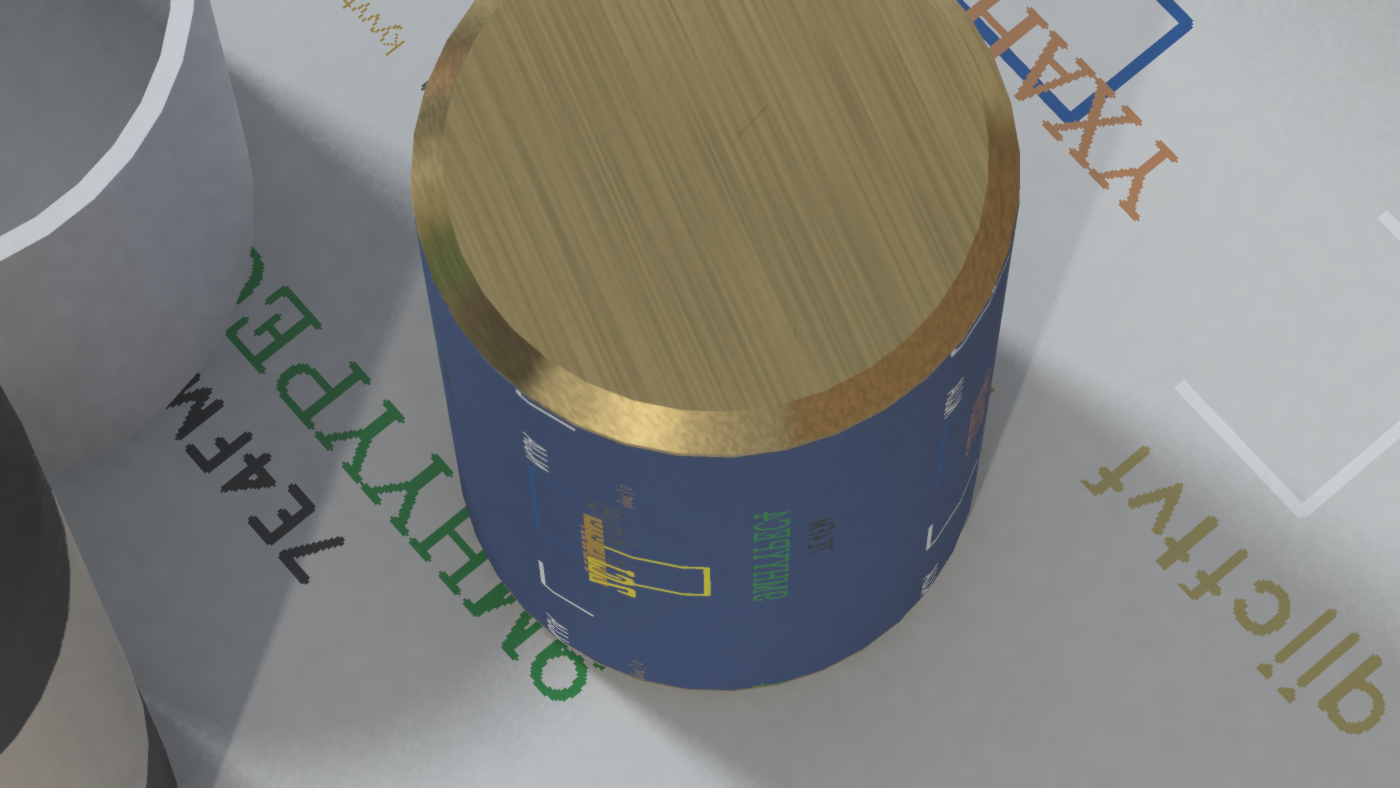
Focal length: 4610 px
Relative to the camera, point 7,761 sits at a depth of 21in.
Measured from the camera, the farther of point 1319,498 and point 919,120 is point 1319,498.
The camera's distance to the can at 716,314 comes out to 22in.
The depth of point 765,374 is 22in.
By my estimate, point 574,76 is 22in from the camera.
